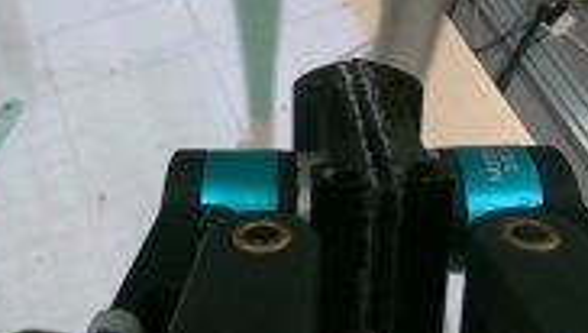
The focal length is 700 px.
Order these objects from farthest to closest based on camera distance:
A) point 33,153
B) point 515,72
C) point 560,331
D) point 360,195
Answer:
point 515,72 → point 33,153 → point 360,195 → point 560,331

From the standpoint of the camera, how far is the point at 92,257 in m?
0.49

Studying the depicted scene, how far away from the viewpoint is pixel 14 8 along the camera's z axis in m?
0.60

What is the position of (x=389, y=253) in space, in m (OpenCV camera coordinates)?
(0.011, 0.010, 0.085)

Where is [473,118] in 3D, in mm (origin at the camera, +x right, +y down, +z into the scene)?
(143, -40, 566)

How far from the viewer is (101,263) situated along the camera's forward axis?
0.49 meters

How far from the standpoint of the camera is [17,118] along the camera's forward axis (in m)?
0.54

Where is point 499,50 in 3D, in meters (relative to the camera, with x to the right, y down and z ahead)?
(0.408, -0.233, 1.392)

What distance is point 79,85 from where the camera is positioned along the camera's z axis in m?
0.56

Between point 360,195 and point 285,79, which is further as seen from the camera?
point 285,79

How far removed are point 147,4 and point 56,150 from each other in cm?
15.6

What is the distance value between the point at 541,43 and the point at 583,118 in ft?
0.60

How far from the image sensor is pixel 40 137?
534 millimetres

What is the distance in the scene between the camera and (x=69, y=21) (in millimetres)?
591

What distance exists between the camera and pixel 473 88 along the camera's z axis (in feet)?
1.91

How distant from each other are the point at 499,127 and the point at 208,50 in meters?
0.24

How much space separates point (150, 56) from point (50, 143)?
0.11 metres

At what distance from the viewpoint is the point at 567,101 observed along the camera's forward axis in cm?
131.6

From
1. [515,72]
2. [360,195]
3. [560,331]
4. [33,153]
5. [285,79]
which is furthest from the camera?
[515,72]

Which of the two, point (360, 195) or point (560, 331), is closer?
point (560, 331)

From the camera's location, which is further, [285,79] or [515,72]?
[515,72]

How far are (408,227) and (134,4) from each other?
561 mm
